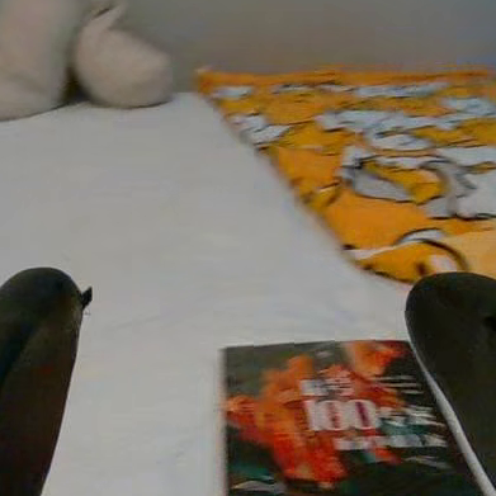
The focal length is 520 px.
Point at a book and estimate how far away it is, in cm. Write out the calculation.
Pixel: (346, 464)
Endpoints: (226, 447), (458, 447)
Span in pixels = 458 - 226 = 232 px
Physical span: about 13.2 cm
Distance from the camera = focal length * physical span / span in pixels = 520 * 13.2 / 232 = 29.6 cm
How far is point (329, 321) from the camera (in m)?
0.415
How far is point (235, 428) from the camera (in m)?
0.312
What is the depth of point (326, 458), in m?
0.289
